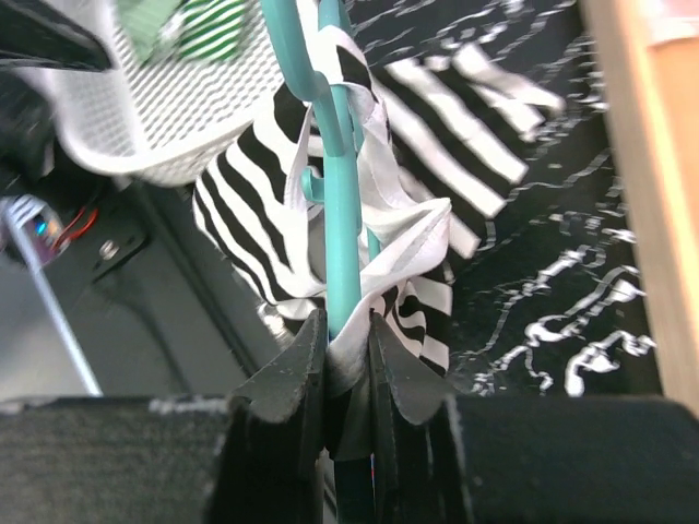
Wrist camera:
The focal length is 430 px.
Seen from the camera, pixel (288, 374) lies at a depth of 9 centimeters.
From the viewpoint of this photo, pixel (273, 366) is 9 centimeters away.
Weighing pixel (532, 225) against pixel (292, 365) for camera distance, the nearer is pixel (292, 365).
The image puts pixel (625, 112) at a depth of 35 centimeters.
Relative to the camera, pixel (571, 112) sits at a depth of 39 centimeters.
